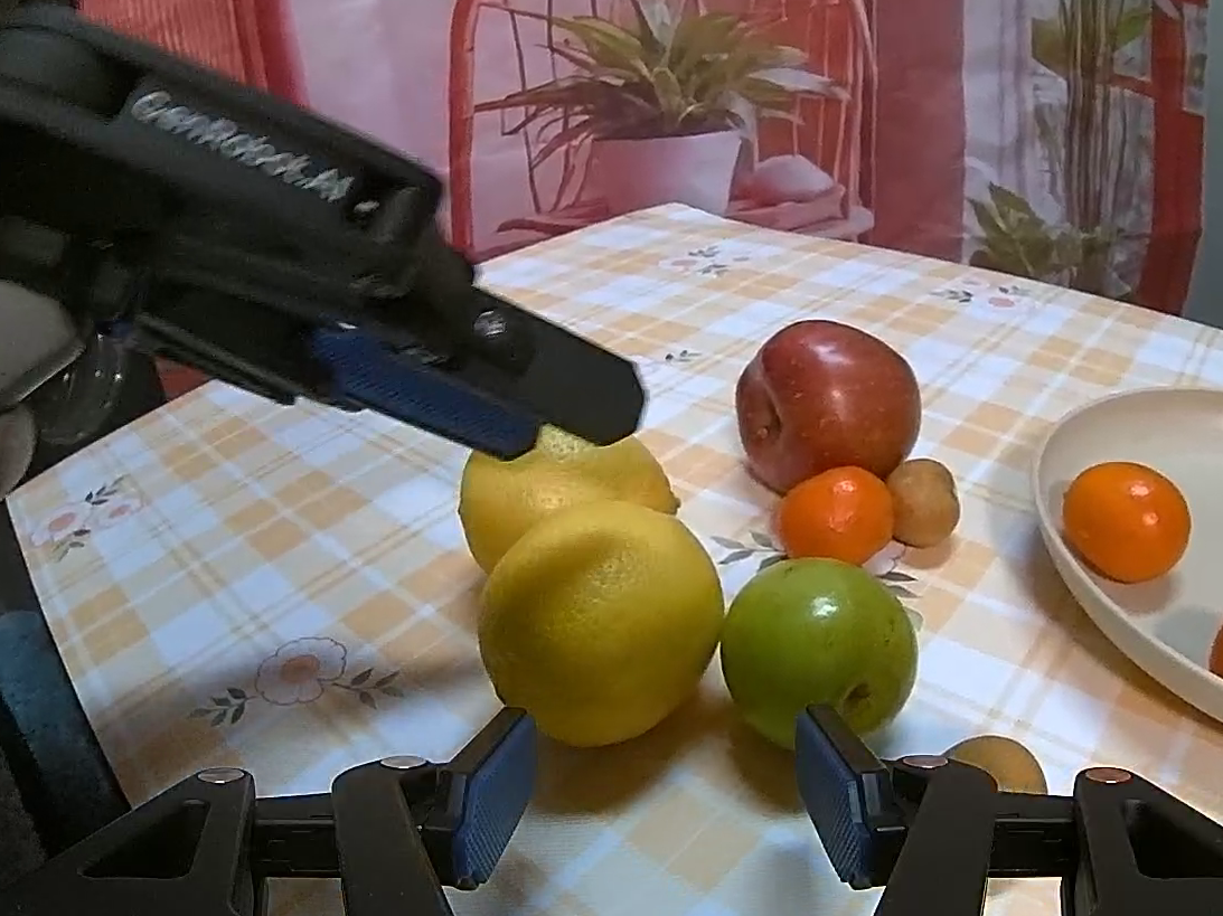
A hand sweeping in sideways from the left side of the frame would come level with which one first, the green apple at (812, 632) or the yellow-green fruit at (601, 612)?
The yellow-green fruit
If the camera image were flipped horizontally, on which side of the yellow-green fruit at (601, 612) would the green apple at (812, 632) appear, left or right?
Left
